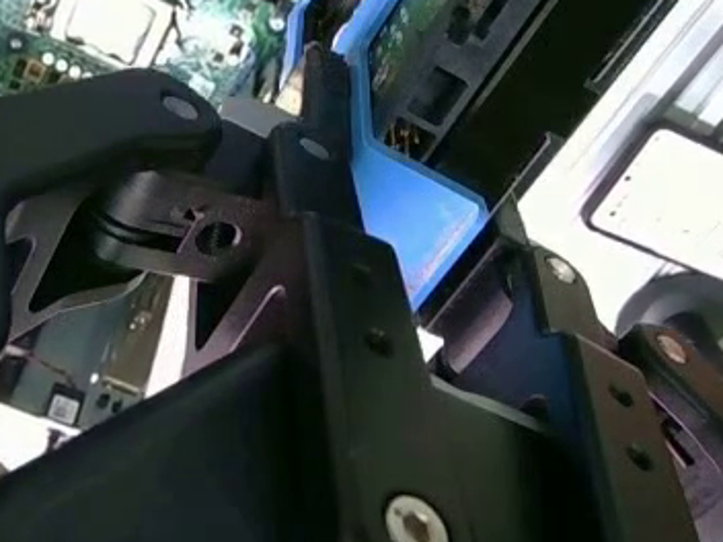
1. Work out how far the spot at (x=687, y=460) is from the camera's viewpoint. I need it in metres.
0.117
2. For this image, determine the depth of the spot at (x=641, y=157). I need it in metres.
0.465
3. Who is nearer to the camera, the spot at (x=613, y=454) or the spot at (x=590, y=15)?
spot at (x=613, y=454)
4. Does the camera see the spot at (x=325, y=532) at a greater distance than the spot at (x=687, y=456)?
no
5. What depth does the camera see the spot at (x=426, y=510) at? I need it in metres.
0.072
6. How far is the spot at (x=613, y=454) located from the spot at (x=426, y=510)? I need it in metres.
0.028
